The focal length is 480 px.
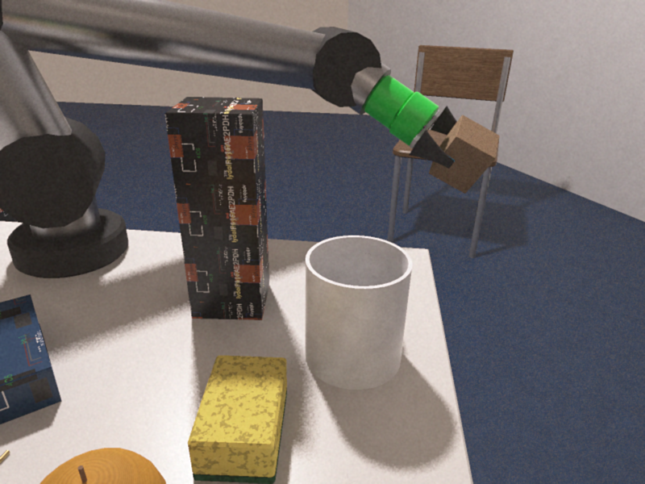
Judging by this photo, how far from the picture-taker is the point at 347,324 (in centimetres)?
37.5

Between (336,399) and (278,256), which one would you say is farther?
(278,256)

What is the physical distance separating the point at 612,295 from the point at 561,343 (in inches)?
17.94

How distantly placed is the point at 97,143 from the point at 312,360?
0.39m

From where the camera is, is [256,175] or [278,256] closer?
[256,175]

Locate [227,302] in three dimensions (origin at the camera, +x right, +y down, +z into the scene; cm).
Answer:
(-9.4, 6.0, 47.7)

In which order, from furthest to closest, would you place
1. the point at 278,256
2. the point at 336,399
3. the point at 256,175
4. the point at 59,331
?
the point at 278,256 → the point at 59,331 → the point at 256,175 → the point at 336,399

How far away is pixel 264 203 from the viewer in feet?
1.57

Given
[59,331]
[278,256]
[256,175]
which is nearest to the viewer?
[256,175]

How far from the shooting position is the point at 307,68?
0.64m

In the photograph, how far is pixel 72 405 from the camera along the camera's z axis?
0.38 meters

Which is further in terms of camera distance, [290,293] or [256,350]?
[290,293]

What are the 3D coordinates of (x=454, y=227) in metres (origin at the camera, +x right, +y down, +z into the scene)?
(0.679, -0.077, 2.485)

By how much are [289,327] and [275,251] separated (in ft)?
0.52

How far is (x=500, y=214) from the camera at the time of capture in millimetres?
2633

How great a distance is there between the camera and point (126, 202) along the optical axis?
8.800 ft

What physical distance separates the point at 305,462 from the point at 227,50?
1.521ft

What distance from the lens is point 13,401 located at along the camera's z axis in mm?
364

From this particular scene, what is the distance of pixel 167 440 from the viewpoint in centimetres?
35.5

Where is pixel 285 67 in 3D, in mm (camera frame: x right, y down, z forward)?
(-48, -227, 627)

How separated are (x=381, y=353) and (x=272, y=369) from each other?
0.09 metres

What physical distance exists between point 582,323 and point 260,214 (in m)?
1.70

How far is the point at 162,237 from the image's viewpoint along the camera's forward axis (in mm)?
644
